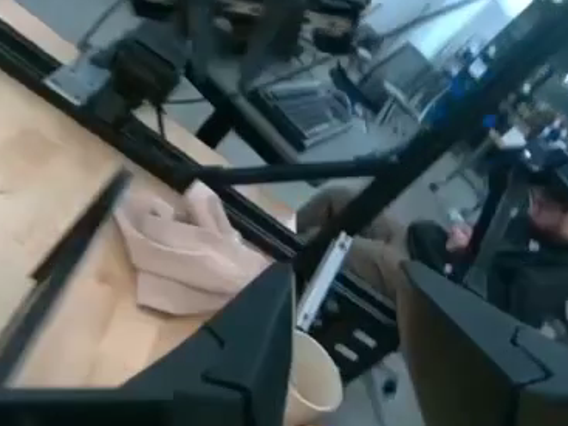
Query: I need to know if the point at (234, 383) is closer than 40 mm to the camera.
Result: No.
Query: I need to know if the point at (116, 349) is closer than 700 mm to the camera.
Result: Yes.
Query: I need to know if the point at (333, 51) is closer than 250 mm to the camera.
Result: No.
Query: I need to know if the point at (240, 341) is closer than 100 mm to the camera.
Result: Yes.
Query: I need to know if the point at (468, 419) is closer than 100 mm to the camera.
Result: Yes.
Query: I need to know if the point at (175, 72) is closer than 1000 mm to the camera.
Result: Yes.
